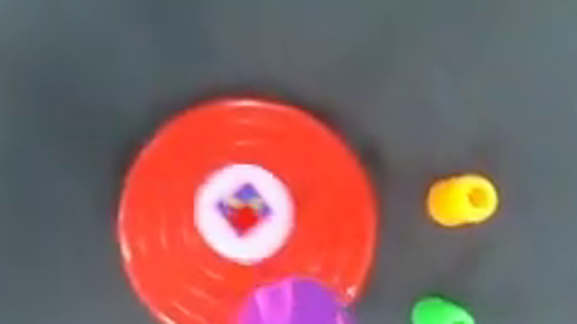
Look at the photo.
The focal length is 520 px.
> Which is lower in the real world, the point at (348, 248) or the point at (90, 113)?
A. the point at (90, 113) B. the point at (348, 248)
A
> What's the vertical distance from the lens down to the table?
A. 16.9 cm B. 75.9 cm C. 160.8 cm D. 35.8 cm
D
